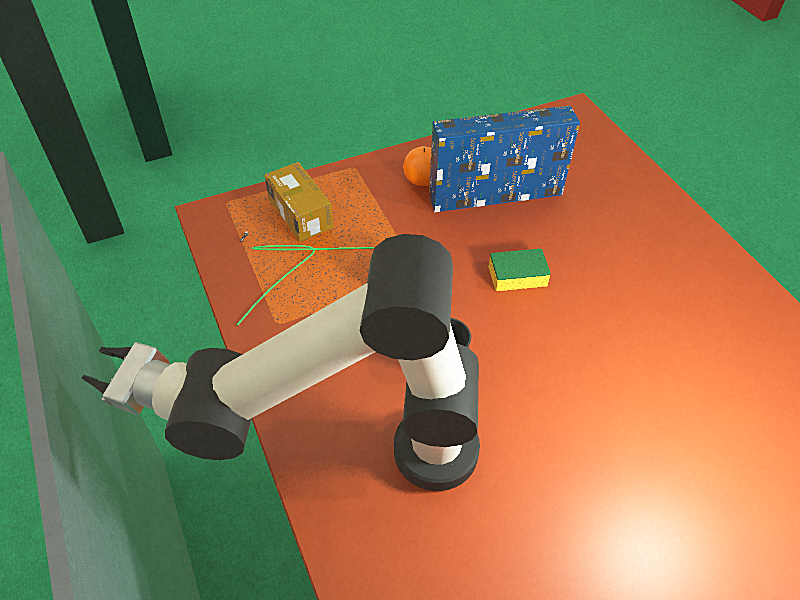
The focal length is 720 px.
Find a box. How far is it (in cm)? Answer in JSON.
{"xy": [501, 157], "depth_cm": 137.9}
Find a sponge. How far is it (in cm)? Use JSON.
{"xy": [519, 269], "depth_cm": 131.1}
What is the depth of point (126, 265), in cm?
258.1
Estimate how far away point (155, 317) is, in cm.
243.3
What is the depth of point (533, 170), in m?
1.42
